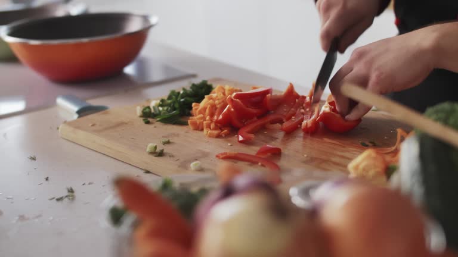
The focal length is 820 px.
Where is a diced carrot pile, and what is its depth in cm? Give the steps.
Location: (212, 112)
Endpoints: (203, 132), (225, 85)
Apparent span = √((225 − 203)² + (132 − 85)²) = 52 px
Physical span ≈ 8.0 cm
Distance = focal length × physical span ÷ apparent span = 820 × 8.0 ÷ 52 = 126.2 cm
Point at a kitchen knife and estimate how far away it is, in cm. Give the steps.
Location: (325, 72)
Endpoints: (314, 103), (337, 38)
Apparent span = √((337 − 314)² + (103 − 38)²) = 69 px
Physical span ≈ 10.1 cm
Distance = focal length × physical span ÷ apparent span = 820 × 10.1 ÷ 69 = 120.0 cm
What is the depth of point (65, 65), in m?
1.534
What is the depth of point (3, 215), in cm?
99.0
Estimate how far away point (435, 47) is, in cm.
108.2
